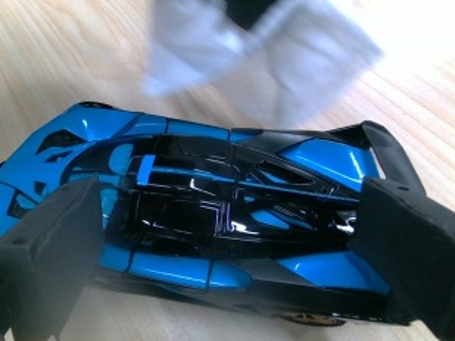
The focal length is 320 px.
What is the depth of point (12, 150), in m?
0.148
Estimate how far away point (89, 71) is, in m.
0.177
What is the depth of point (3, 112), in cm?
16.1
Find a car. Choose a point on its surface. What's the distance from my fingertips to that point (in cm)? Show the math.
Where the fingertips would meet: pixel (225, 194), depth ≈ 11.2 cm
Car: pixel (228, 202), depth ≈ 9.8 cm
Forward = object depth - fingertip depth = 9.8 - 11.2 = -1.4 cm
Right of the fingertips ≈ 0.0 cm
Down from the fingertips ≈ 0.1 cm
Distance = √(forward² + right² + down²) = √((-1.4)² + 0.0² + 0.1²) = 1.4 cm
